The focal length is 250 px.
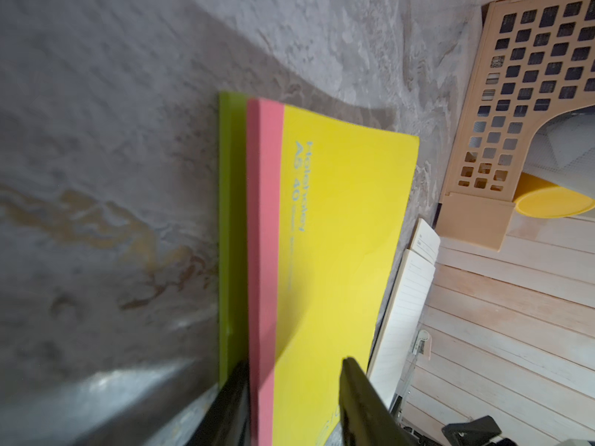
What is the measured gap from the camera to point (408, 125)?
0.203m

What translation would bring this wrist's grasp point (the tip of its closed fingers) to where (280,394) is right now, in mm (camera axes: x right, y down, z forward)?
(-7, 19, 15)

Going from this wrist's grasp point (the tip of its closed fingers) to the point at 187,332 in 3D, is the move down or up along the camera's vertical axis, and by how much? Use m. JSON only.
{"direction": "up", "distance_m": 0.021}

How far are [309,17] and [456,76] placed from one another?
0.971ft

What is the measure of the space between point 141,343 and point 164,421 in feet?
0.100

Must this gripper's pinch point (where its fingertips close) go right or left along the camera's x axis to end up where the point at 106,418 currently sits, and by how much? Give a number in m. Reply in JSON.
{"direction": "left", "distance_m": 0.048}

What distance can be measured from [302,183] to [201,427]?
7.0cm

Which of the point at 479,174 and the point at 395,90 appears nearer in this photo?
the point at 395,90

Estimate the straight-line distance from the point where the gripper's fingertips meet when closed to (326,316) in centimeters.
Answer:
4.0

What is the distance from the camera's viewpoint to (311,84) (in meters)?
0.097

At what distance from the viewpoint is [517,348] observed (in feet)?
2.199

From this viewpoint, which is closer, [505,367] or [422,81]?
[422,81]

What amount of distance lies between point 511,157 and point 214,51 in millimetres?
434

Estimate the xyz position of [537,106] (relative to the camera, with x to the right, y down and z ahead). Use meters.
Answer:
(0.319, -0.145, 0.336)

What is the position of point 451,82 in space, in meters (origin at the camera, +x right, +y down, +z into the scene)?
(0.174, -0.148, 0.286)

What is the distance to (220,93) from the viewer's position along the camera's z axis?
0.223 feet

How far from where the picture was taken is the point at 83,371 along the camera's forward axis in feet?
0.184

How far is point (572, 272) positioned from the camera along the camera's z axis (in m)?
0.598

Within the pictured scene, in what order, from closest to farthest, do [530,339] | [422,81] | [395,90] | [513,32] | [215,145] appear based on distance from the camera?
[215,145], [395,90], [422,81], [513,32], [530,339]

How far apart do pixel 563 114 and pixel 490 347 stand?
0.622 meters

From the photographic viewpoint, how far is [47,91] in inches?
1.69

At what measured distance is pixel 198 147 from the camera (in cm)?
6.6

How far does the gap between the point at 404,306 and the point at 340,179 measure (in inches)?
10.52

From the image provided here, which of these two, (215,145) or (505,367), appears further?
(505,367)

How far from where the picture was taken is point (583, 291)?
1.932ft

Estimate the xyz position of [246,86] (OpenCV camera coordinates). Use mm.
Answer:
(-15, -38, 74)

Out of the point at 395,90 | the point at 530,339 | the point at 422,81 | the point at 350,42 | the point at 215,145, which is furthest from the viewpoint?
the point at 530,339
